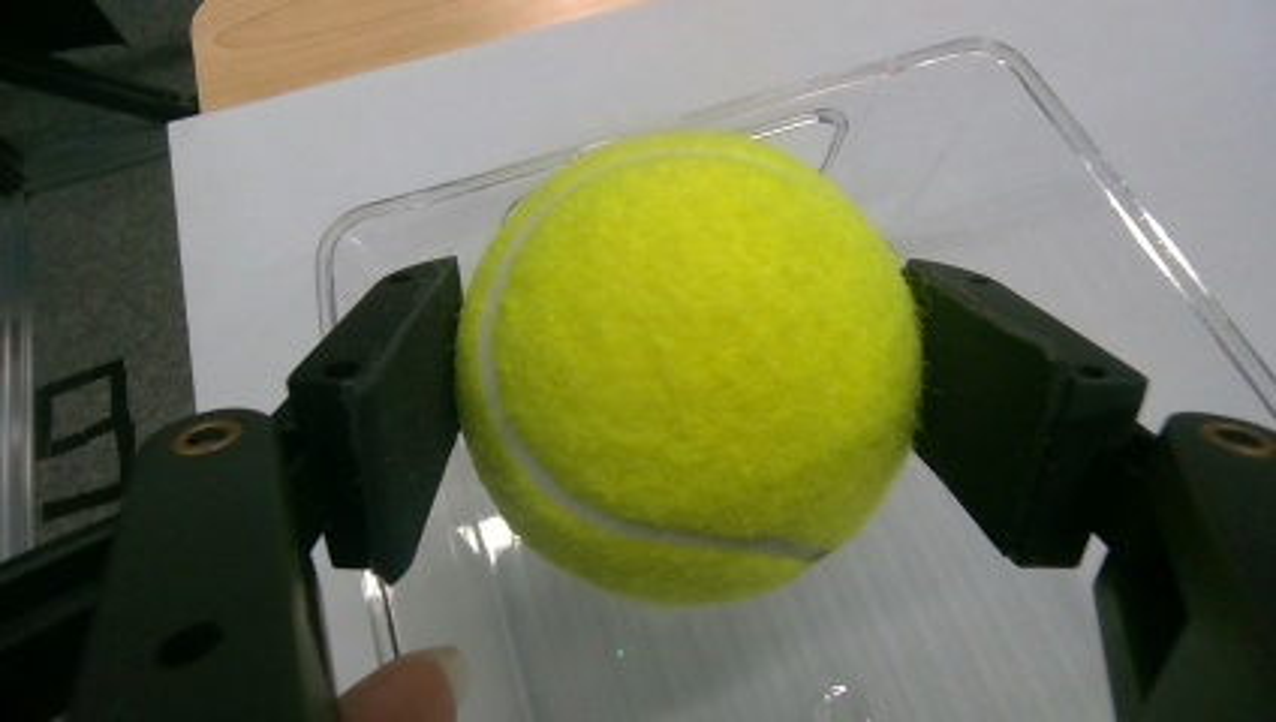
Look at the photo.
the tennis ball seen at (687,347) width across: 7cm.
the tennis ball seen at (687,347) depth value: 8cm.
